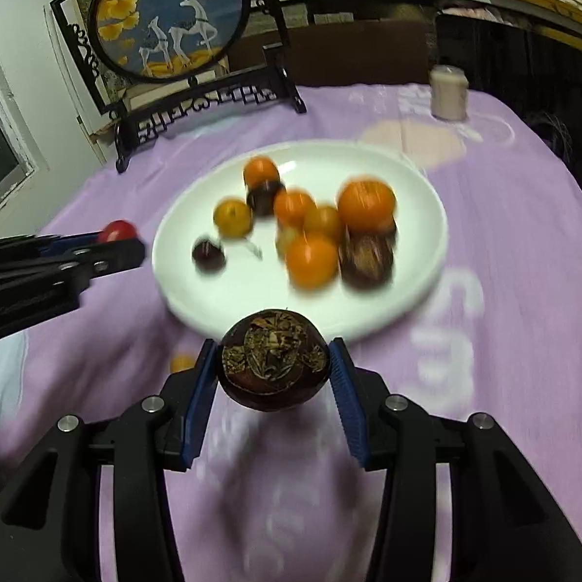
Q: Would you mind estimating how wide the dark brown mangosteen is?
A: About 4.3 centimetres.
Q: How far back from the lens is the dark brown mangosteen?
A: About 10.2 centimetres.
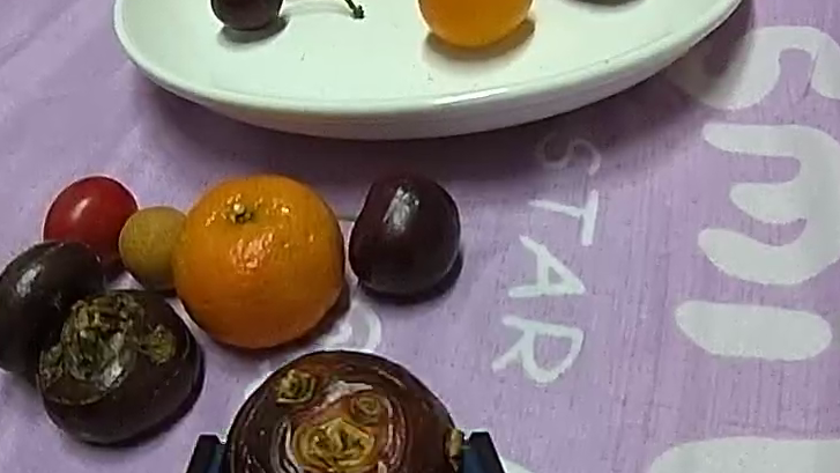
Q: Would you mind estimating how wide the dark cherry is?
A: About 2.8 centimetres.
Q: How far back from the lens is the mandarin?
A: About 16.8 centimetres.
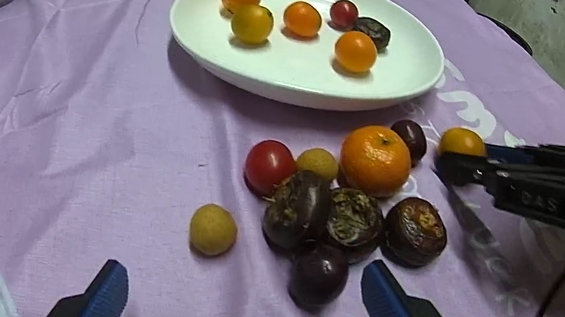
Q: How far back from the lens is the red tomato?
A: About 19.2 centimetres.
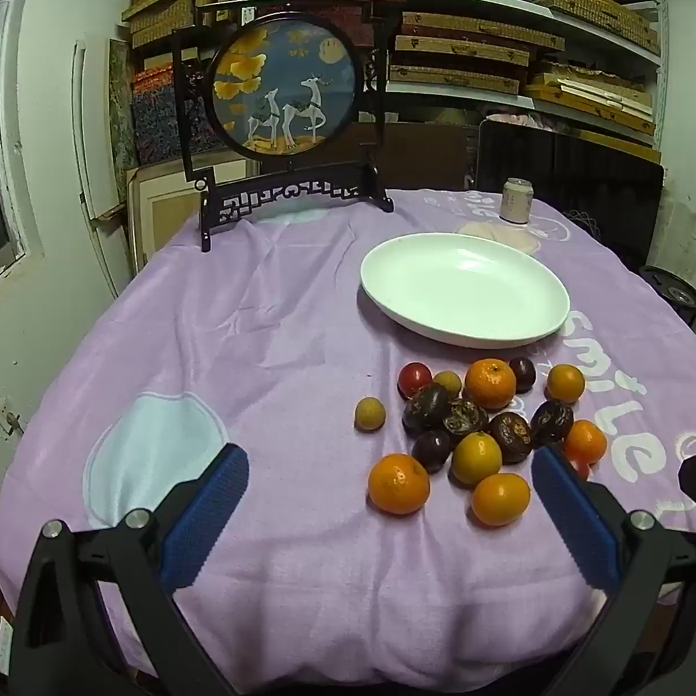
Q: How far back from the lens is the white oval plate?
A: About 43.8 centimetres.
